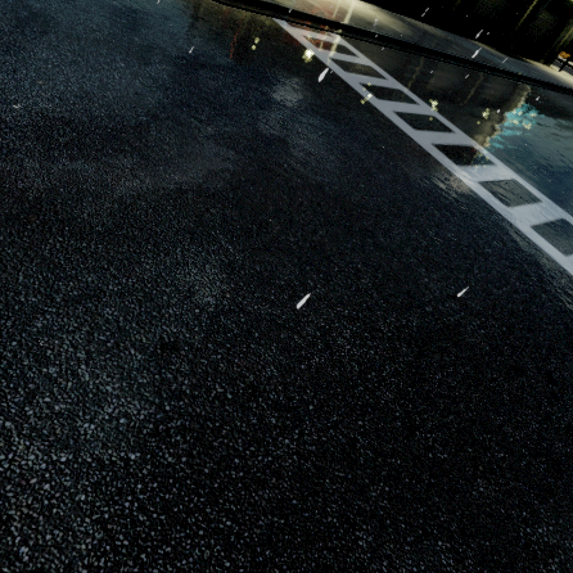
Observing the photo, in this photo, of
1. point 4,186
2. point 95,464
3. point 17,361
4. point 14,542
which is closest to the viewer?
point 14,542

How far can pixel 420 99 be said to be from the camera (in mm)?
11701

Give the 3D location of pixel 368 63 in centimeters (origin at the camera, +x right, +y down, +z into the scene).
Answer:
(254, -696, 1230)

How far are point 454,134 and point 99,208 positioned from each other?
9.59 meters

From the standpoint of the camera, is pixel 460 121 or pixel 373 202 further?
pixel 460 121

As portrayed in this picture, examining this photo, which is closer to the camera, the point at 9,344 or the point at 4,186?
the point at 9,344

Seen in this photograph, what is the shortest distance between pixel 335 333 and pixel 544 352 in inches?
120

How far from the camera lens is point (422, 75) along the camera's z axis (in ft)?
46.2

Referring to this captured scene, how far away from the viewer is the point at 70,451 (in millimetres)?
2630

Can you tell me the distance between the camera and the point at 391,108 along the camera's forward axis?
10.0m

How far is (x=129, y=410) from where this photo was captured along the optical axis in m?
2.93

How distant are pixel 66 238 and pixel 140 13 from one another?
6869 mm

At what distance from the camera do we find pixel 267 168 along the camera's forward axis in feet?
19.0

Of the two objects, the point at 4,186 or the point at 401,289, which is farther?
the point at 401,289

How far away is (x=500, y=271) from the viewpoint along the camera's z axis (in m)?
6.40

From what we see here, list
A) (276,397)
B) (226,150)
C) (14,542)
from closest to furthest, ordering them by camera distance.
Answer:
(14,542) → (276,397) → (226,150)

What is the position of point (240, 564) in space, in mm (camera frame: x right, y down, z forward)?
(-278, 1658, 2622)

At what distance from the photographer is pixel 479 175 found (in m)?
9.09

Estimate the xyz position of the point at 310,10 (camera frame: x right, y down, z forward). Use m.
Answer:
(0.81, -9.38, 13.22)

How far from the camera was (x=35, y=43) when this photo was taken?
5.65 meters

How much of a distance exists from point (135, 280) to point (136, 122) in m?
2.79

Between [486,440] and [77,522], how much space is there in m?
3.46

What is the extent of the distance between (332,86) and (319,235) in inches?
234
